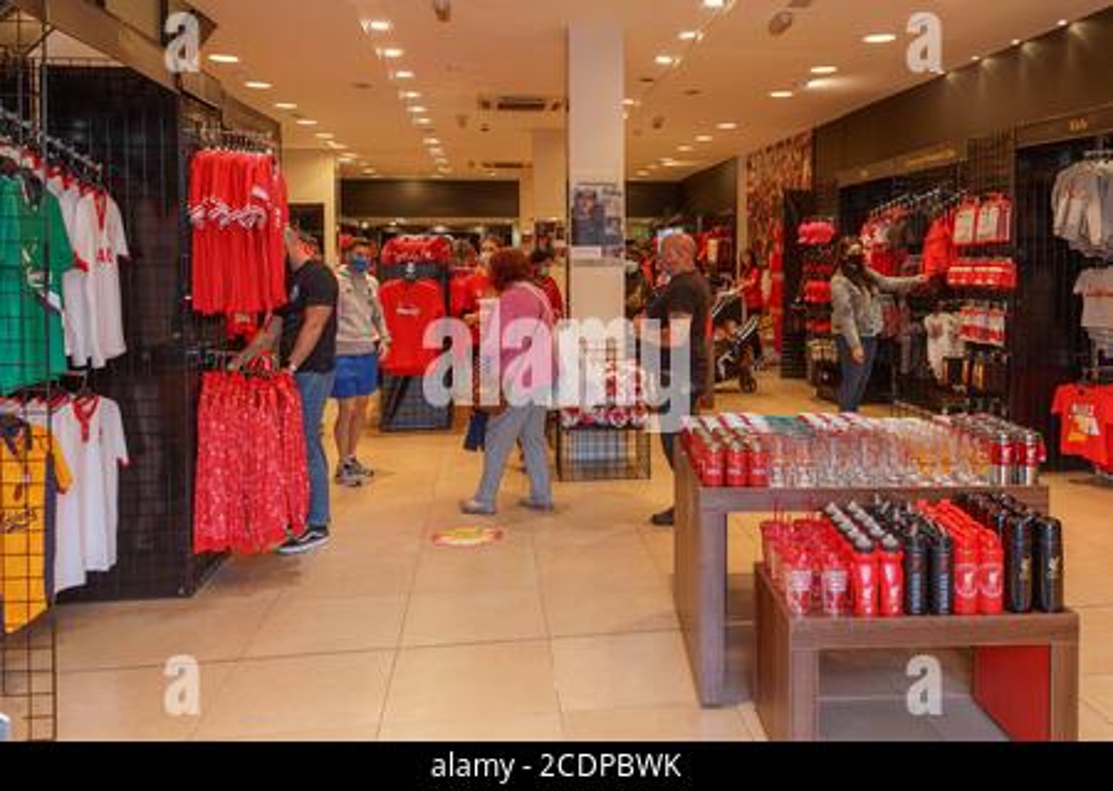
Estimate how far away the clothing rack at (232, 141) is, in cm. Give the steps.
Endpoints: (198, 139), (275, 145)
Physical size ≈ 38.9 cm
Size in the image = √((275 - 198)² + (145 - 139)²) = 77 px
Focal length ≈ 1070 px
Distance from the camera = focal length · physical size / size in the image = 1070 · 38.9 / 77 = 540.6 cm
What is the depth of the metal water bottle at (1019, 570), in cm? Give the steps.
Endpoints: (1016, 515), (1019, 612)
Physical size ≈ 26.5 cm
Size in the image = √((1019 - 1016)² + (612 - 515)²) = 97 px
Distance from the camera = focal length · physical size / size in the image = 1070 · 26.5 / 97 = 292.3 cm
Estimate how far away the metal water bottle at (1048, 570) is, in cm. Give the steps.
Endpoints: (1048, 516), (1048, 613)
Physical size ≈ 26.1 cm
Size in the image = 613 - 516 = 97 px
Distance from the camera = focal length · physical size / size in the image = 1070 · 26.1 / 97 = 287.9 cm
